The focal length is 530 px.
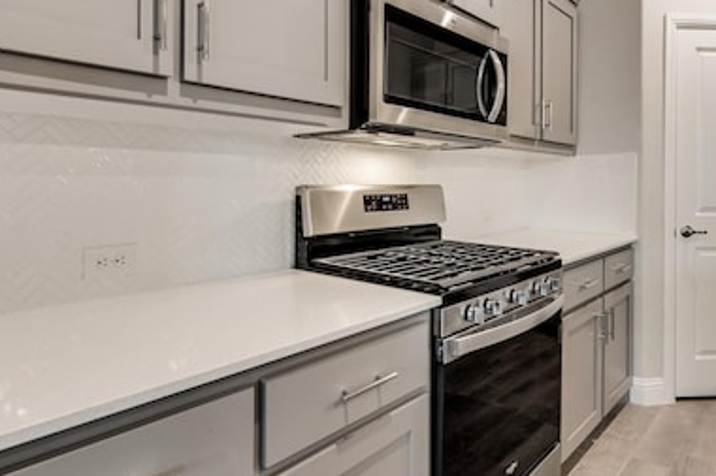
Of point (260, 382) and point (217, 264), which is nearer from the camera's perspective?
point (260, 382)

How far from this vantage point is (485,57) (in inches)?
77.7

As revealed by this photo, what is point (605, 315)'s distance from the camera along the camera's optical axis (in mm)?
2522

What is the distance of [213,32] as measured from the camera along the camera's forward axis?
123cm

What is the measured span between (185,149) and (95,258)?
1.22 ft

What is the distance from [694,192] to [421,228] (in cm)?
174

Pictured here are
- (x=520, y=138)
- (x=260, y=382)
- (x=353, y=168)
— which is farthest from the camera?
(x=520, y=138)

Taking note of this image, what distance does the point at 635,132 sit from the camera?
112 inches

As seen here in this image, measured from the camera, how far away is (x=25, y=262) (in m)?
1.33

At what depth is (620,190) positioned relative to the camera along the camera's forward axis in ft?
9.68

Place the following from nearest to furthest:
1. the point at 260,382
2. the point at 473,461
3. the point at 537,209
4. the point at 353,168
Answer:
the point at 260,382 → the point at 473,461 → the point at 353,168 → the point at 537,209

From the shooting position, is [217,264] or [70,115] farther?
[217,264]

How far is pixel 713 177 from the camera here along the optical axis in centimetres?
278

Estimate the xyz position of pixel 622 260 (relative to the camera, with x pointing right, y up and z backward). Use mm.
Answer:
(1441, -122, -2750)

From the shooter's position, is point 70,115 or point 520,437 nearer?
point 70,115

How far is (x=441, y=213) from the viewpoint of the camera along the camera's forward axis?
238 centimetres

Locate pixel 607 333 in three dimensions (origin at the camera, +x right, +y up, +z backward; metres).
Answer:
(1.23, -0.47, -2.54)

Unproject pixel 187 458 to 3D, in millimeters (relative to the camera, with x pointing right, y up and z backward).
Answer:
(-267, -350, -949)

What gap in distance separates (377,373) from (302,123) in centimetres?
69

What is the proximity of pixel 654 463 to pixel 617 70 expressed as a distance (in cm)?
208

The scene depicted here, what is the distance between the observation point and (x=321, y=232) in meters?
1.88

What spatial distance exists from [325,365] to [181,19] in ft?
2.66

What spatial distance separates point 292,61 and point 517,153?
6.43 feet
